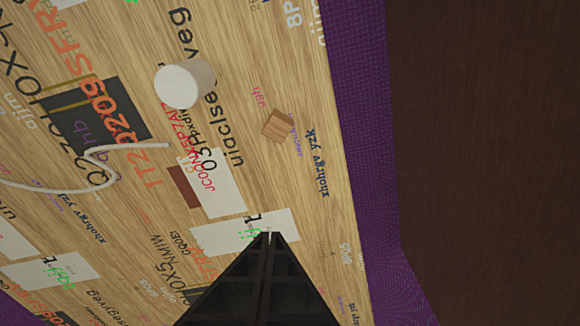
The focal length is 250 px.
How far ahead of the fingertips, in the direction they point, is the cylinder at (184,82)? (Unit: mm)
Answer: 167 mm
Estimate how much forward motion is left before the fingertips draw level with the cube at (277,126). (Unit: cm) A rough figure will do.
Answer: 21 cm
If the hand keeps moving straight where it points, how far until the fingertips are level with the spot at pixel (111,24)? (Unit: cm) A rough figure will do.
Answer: 23 cm
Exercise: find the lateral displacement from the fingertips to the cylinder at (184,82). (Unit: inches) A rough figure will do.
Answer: Left 4 in
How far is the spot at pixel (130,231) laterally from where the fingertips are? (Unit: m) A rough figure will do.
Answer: Left 0.27 m
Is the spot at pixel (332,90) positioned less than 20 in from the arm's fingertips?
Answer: Yes
